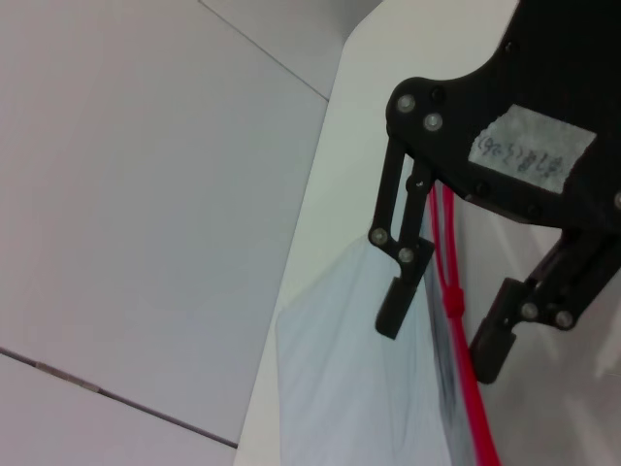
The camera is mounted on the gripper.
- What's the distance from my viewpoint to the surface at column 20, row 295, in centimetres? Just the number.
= 38
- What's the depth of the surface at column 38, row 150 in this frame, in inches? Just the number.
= 16
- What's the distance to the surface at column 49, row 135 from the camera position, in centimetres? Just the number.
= 41
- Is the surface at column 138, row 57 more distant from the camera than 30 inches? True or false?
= false
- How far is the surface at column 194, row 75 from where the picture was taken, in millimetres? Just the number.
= 488
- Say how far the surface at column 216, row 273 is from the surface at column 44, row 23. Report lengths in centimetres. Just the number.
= 22
